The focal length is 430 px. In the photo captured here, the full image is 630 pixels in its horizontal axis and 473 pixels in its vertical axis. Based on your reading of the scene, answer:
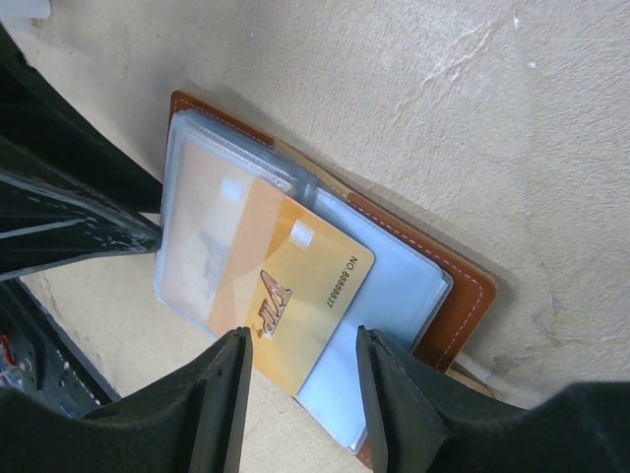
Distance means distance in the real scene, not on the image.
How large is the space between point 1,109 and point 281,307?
135 millimetres

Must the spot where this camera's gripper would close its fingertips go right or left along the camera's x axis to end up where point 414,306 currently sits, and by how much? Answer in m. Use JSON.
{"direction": "right", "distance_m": 0.037}

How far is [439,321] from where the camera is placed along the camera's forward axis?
14.6cm

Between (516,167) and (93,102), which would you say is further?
(93,102)

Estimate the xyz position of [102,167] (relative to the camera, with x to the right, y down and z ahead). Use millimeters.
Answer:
(-96, -32, 193)

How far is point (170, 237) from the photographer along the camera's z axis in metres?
0.20

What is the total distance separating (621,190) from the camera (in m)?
0.11

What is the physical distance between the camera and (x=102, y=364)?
346 mm

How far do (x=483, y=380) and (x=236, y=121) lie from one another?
0.14 m

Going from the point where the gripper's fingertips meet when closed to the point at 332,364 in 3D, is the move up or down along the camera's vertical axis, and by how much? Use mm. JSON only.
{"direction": "down", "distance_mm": 22}

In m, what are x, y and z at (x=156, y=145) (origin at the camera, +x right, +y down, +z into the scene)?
(-0.084, -0.048, 0.224)

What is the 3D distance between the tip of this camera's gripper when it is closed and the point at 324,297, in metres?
0.02

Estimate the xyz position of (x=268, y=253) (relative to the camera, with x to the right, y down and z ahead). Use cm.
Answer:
(-1.9, 0.7, 17.0)

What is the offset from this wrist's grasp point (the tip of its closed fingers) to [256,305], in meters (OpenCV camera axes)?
(-0.022, 0.001, 0.035)

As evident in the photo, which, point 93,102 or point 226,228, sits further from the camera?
point 93,102

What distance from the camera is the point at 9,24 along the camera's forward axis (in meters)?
0.28

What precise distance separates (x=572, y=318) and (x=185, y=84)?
0.595 ft

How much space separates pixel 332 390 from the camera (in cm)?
17.3

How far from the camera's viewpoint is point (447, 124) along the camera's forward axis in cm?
13.3

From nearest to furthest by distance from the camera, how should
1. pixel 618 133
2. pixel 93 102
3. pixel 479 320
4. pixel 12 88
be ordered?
pixel 618 133 < pixel 479 320 < pixel 12 88 < pixel 93 102

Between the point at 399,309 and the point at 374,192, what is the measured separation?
1.66 inches

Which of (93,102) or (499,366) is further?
(93,102)

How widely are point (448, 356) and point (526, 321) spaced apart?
2.8 centimetres

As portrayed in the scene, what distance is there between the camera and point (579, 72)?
0.360ft

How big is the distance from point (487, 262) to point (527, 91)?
52 millimetres

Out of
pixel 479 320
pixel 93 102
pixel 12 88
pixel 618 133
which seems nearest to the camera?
pixel 618 133

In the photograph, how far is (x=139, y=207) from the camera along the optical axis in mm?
213
